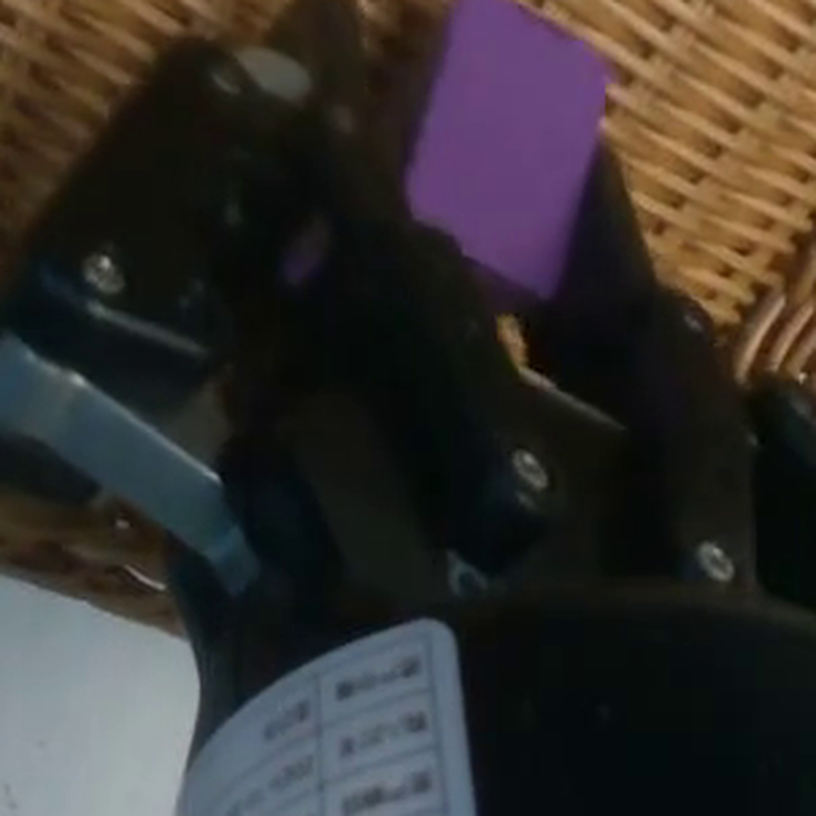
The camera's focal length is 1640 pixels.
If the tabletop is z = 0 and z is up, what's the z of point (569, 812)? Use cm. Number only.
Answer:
18.8
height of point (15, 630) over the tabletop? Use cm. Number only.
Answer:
0.0
